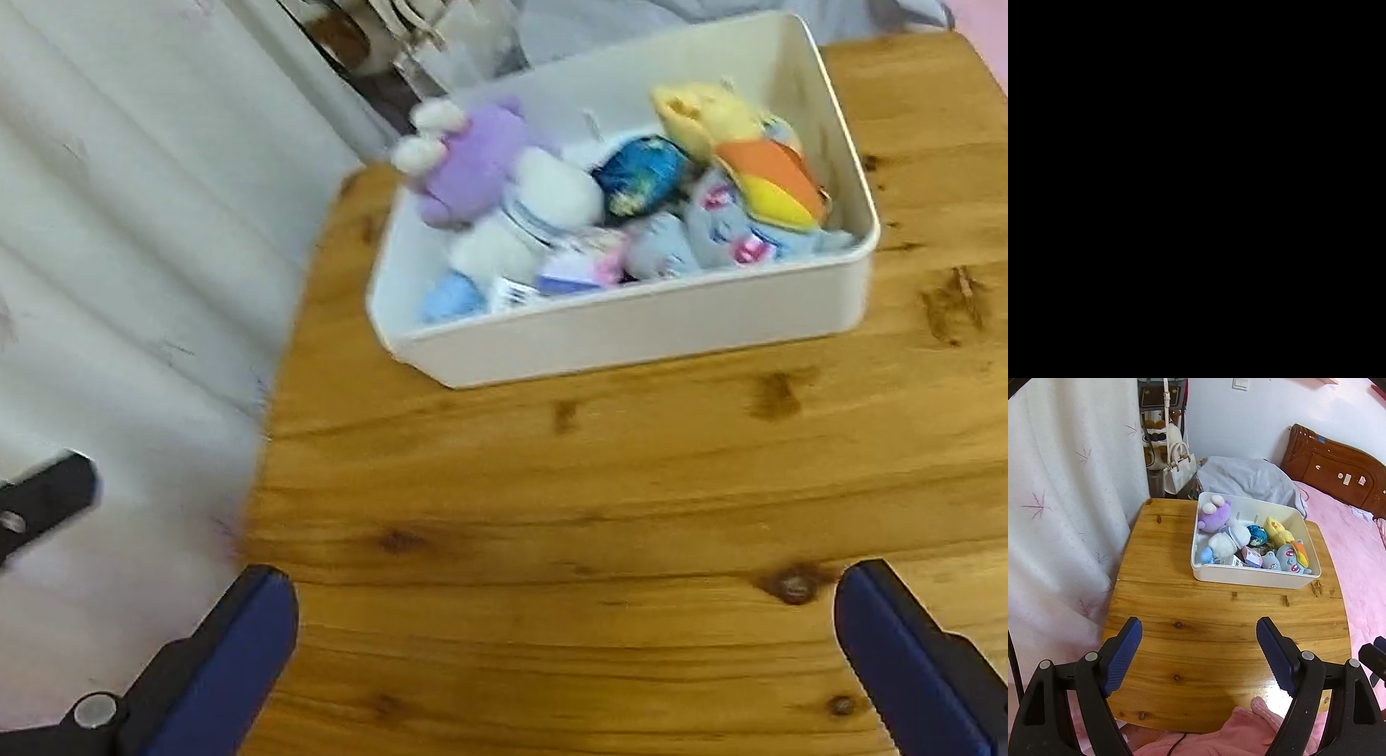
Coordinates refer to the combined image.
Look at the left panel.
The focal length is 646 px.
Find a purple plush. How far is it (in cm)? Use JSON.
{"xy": [471, 166], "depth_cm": 44.7}
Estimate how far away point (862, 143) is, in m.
0.427
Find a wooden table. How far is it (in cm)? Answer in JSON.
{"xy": [716, 480], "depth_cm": 34.7}
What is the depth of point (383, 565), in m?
0.398
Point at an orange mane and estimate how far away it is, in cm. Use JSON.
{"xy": [773, 172], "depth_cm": 32.0}
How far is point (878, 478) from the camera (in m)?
0.314
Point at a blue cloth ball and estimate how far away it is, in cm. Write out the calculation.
Position in the image: (640, 171)
Endpoints: (601, 192), (691, 157)
Size in the image = √((691 − 601)² + (192 − 157)²) = 97 px
Physical size ≈ 6.8 cm
Depth = focal length × physical size ÷ size in the image = 646 × 6.8 ÷ 97 = 45.3 cm
